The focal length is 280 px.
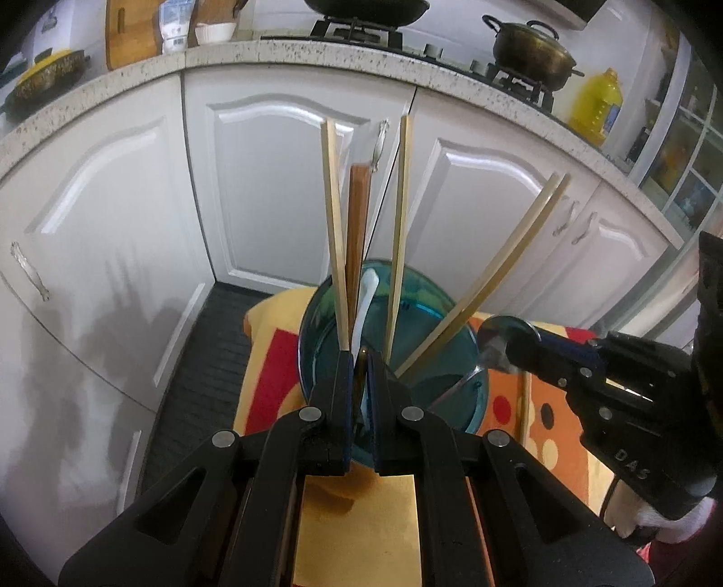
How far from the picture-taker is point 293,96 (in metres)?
0.392

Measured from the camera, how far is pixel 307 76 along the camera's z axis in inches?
14.11

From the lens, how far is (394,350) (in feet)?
0.667

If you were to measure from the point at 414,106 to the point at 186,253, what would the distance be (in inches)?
24.58

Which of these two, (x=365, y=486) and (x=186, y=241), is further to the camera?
(x=186, y=241)

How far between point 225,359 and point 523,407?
73.5 centimetres

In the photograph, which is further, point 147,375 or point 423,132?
point 147,375

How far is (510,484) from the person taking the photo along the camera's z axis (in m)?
0.048

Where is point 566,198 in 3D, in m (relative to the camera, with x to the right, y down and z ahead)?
(0.456, -0.211, 0.456)

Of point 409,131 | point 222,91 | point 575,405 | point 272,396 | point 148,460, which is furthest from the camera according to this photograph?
point 148,460

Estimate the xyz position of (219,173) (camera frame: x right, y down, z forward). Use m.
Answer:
(-0.313, -0.276, 0.531)

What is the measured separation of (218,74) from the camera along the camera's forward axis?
346mm

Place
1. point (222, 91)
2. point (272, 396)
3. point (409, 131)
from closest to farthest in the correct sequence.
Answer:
point (409, 131) → point (272, 396) → point (222, 91)

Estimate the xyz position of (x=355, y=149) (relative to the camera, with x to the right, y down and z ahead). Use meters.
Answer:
(-0.005, -0.271, 0.469)

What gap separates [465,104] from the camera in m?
0.366

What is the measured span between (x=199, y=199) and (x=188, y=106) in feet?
0.815

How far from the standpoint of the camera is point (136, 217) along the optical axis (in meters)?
0.386

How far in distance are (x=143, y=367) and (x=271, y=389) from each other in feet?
1.586

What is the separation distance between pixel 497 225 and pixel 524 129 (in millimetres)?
234

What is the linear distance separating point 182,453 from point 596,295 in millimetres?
1299

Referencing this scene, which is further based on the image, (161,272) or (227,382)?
(227,382)

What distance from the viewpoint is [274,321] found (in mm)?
293

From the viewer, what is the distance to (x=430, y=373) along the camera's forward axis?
7.24 inches
